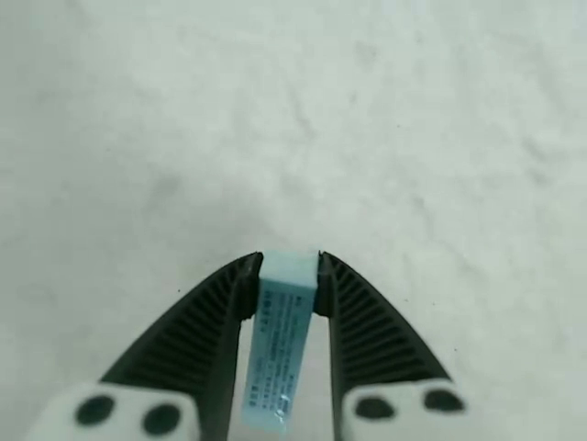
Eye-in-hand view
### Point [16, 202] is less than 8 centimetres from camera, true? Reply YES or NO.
NO.

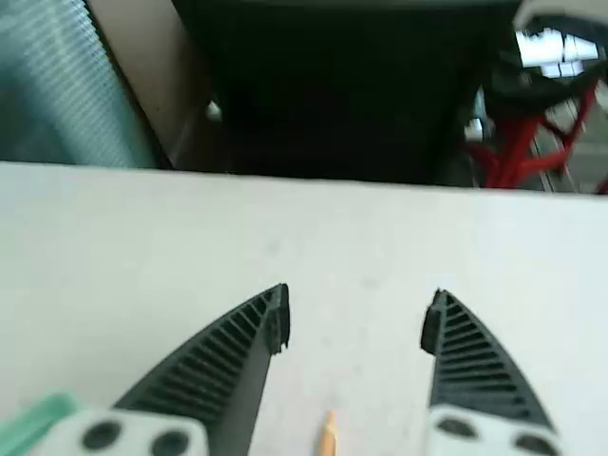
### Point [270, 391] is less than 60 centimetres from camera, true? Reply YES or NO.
YES.

